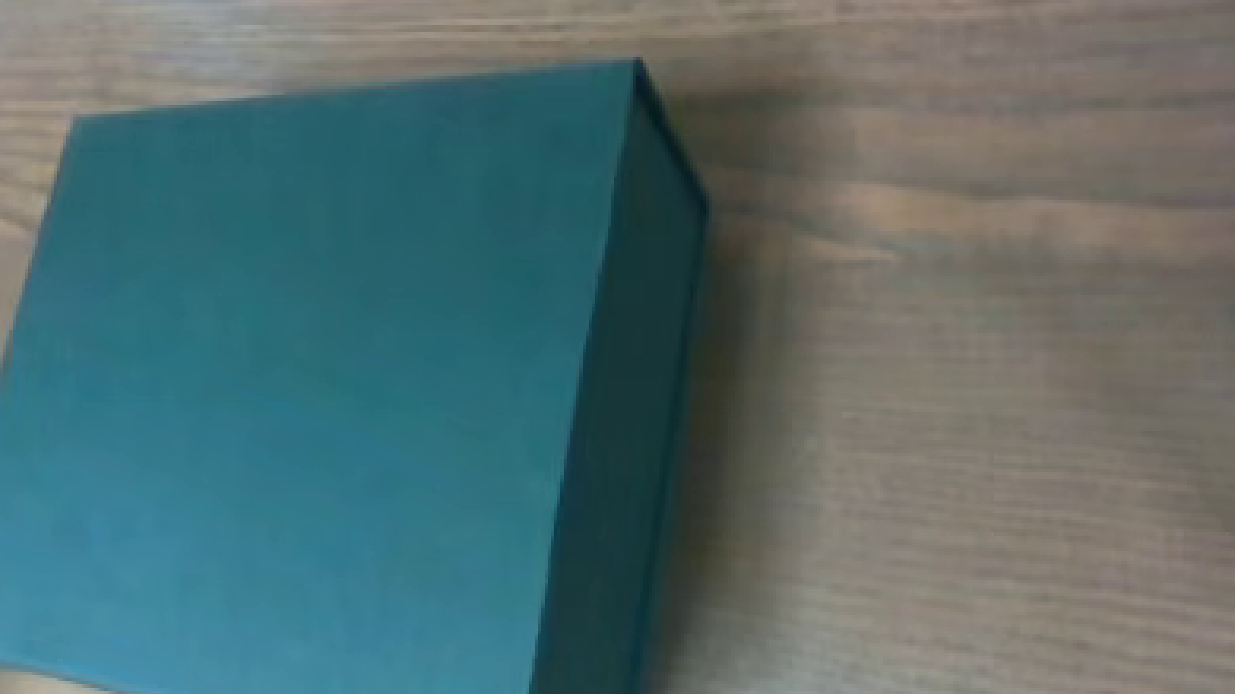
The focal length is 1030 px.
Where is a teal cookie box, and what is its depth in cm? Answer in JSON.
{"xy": [321, 499], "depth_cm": 26.4}
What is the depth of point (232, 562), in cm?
27.2
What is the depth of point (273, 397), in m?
0.28
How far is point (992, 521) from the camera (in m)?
0.27
